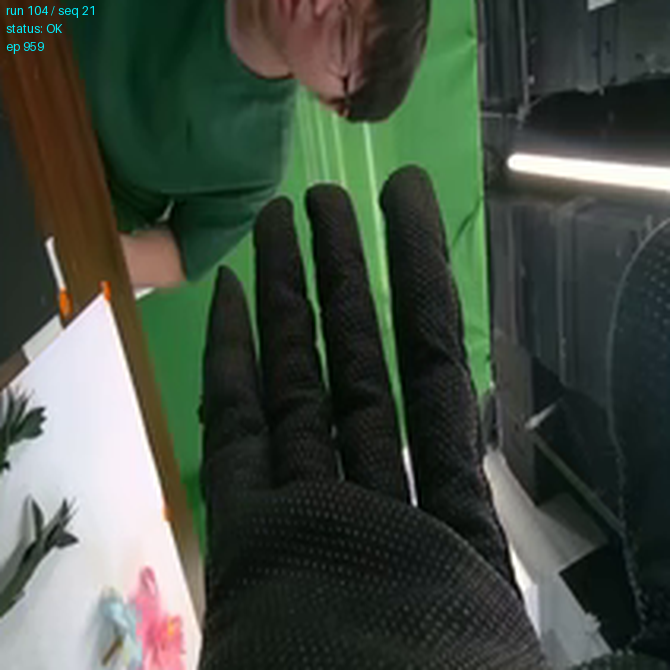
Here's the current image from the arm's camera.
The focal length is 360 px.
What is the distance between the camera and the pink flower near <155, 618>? 0.3 m or so.
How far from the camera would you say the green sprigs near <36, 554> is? About 0.2 m.
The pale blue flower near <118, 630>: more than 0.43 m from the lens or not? nope
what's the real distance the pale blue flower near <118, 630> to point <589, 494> Roughly 3.1 m in a straight line.
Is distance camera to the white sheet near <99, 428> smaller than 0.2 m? nope
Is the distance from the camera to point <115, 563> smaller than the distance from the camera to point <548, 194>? yep
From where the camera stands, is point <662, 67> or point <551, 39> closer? Going with point <662, 67>.
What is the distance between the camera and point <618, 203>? Depth: 2.0 m.
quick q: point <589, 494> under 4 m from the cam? yep
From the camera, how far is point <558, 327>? Estimated at 2.5 m.
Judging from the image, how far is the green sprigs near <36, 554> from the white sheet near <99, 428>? roughly 0.1 m
